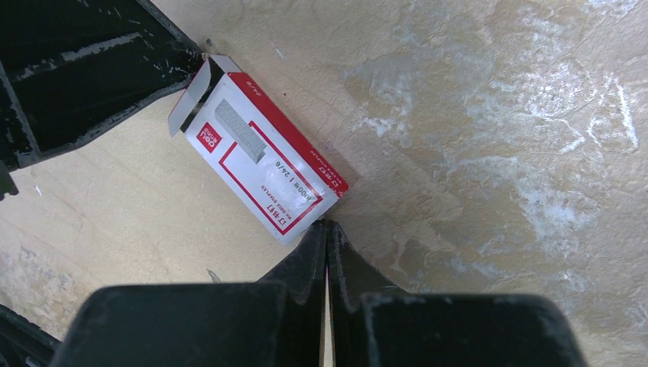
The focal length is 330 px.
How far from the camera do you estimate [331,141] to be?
139 mm

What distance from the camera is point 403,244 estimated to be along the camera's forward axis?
142 mm

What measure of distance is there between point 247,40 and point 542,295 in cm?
15.7

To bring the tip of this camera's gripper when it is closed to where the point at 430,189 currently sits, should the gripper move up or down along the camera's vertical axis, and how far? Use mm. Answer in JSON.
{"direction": "up", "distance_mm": 25}

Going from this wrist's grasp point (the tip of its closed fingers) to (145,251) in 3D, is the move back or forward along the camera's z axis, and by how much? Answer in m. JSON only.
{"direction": "forward", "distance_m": 0.055}

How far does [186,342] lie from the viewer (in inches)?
1.18

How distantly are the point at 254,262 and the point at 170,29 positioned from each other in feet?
0.37

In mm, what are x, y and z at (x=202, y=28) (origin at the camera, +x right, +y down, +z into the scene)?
(-56, -70, 144)

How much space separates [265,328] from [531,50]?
11.8 centimetres

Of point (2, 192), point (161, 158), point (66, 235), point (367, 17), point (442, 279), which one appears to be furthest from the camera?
point (66, 235)

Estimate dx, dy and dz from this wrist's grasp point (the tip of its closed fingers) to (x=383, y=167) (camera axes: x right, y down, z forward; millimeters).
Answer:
(23, -34, -14)

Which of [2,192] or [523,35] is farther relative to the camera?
[523,35]

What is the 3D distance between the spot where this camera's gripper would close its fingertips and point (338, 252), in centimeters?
4.5

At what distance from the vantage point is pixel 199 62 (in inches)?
5.50

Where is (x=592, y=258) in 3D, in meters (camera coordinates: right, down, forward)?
(0.094, 0.025, 0.118)

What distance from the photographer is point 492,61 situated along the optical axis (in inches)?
4.34

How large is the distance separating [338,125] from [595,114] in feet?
0.29

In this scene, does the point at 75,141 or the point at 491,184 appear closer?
the point at 75,141

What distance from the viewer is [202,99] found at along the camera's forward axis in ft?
0.45

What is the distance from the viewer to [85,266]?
0.23 m

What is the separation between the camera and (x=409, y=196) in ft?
0.44

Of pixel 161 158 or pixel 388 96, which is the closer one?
pixel 388 96

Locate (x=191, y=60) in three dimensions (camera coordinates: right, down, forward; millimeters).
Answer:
(-57, -52, 135)

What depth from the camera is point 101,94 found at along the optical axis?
0.336 ft

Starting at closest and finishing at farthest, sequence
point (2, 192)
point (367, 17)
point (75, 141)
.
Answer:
point (2, 192) < point (75, 141) < point (367, 17)

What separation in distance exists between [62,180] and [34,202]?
4.3 cm

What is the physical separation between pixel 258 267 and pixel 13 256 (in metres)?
0.23
